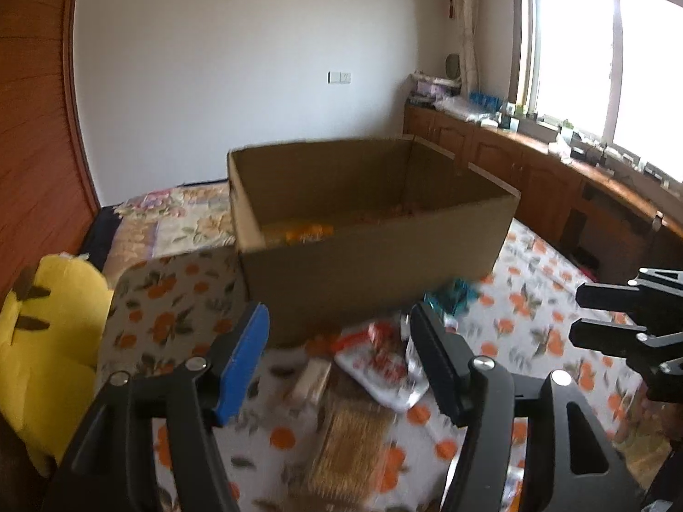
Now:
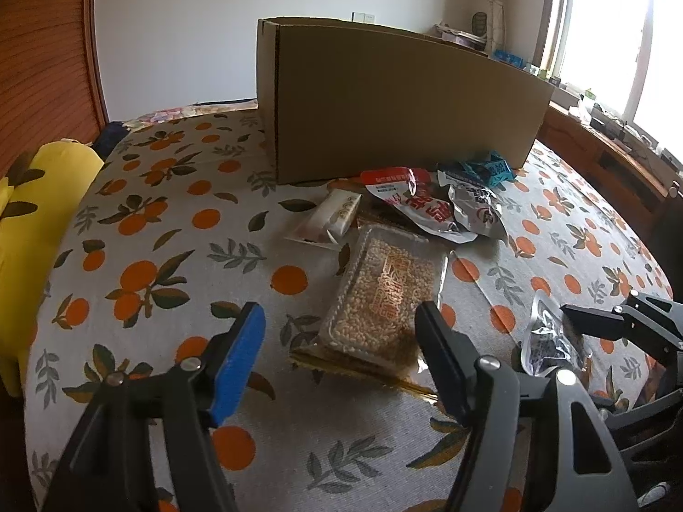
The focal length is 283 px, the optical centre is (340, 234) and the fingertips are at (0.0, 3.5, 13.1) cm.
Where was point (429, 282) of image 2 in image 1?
[380, 440]
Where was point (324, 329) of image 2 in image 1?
[307, 479]
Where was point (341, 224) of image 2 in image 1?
[316, 395]
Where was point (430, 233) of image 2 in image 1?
[381, 402]
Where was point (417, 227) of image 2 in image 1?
[371, 398]
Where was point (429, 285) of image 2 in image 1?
[379, 442]
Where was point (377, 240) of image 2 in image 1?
[339, 415]
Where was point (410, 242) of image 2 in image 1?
[365, 412]
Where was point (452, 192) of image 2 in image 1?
[409, 349]
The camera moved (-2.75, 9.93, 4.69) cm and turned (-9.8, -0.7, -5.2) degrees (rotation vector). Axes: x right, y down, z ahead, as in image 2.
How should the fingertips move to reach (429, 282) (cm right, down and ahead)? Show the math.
Same point in image 1: (380, 440)
Lens distortion: too large to triangulate
Depth ≈ 13.9 cm
Right of the camera ≈ 4.6 cm
Down from the camera ≈ 2.5 cm
From the fingertips = (right, down, depth) - fingertips = (4.6, 2.5, 13.9) - (0.0, 3.5, 13.1) = (4.6, -1.0, 0.8) cm
If I closed now, would that point be between the fingertips? maybe
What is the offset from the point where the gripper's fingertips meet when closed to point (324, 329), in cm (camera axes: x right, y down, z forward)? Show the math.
Same point in image 1: (307, 479)
Lens distortion: too large to triangulate
Depth ≈ 11.7 cm
Right of the camera ≈ -0.7 cm
Down from the camera ≈ 4.1 cm
From the fingertips = (right, down, depth) - fingertips = (-0.7, 4.1, 11.7) - (0.0, 3.5, 13.1) = (-0.7, 0.6, -1.4) cm
If I closed now, would that point be between the fingertips? yes
